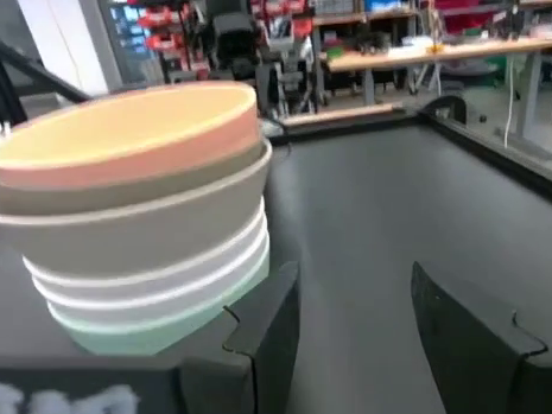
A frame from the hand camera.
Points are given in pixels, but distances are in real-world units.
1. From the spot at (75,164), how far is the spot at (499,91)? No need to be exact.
2.71 meters
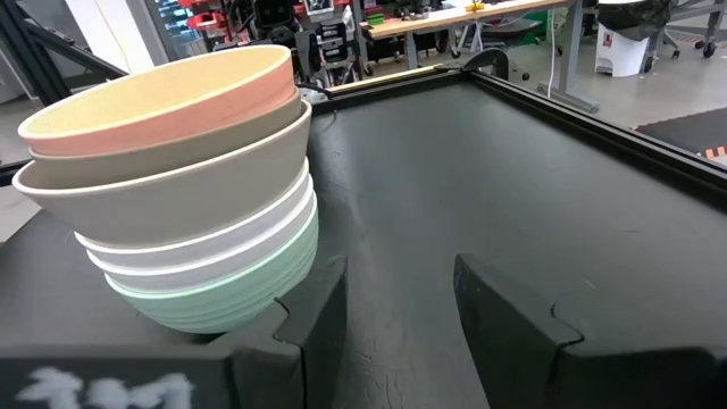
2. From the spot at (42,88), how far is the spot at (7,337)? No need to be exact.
0.43 meters
